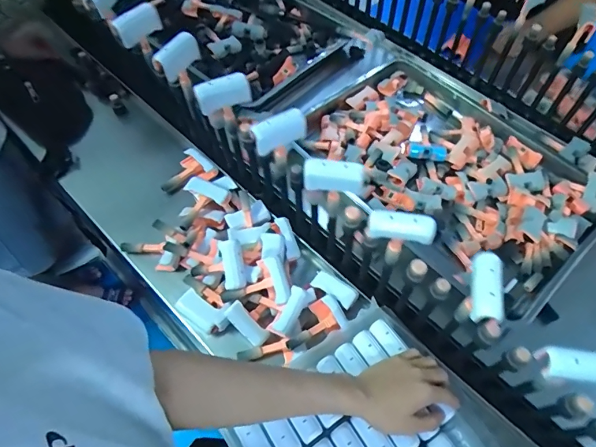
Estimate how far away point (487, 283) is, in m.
0.44
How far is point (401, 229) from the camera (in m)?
0.49
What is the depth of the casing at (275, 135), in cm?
59.1
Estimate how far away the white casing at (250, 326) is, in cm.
63.7
